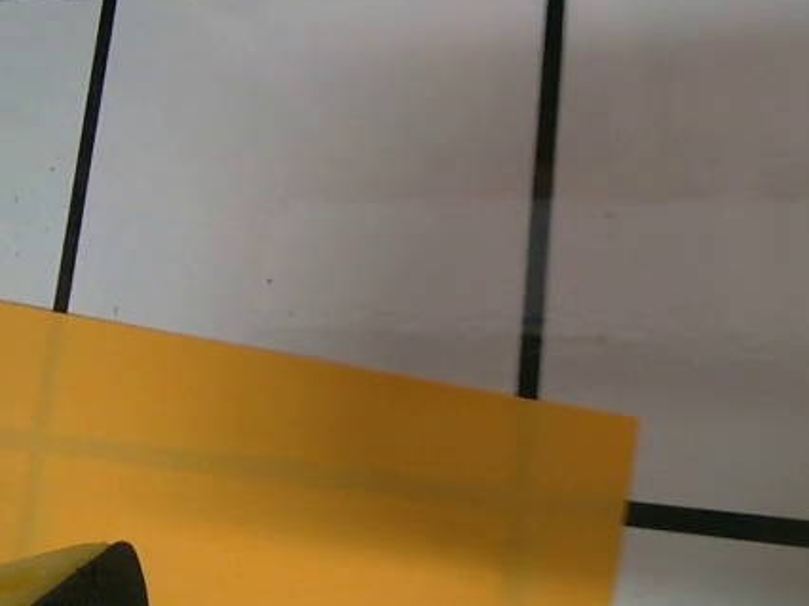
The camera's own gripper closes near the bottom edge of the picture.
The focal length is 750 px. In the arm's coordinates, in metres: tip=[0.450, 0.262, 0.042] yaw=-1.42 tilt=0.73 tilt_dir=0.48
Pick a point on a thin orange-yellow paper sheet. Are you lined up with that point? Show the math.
Thin orange-yellow paper sheet: pixel (378, 551)
Going straight down, the gripper lands at: (549, 554)
Error right in the picture: about -0.029 m
Error up in the picture: about -0.001 m
Picture right, in the arm's axes = (cos(yaw), sin(yaw)) = (cos(-1.42), sin(-1.42)) = (0.150, -0.989)
Picture up, in the arm's axes = (-sin(yaw), cos(yaw)) = (0.989, 0.150)
Move = error right * picture right + error up * picture up = -0.029 * (0.150, -0.989) + (-0.001) * (0.989, 0.150) = (-0.005, 0.029) m
New position = tip + move = (0.450, 0.262) + (-0.005, 0.029) = (0.445, 0.291) m
Length of the move = sqrt((-0.005)^2 + 0.029^2) = 0.029 m
Lined up (within 0.02 m)? 0.029 >= 0.02, so no
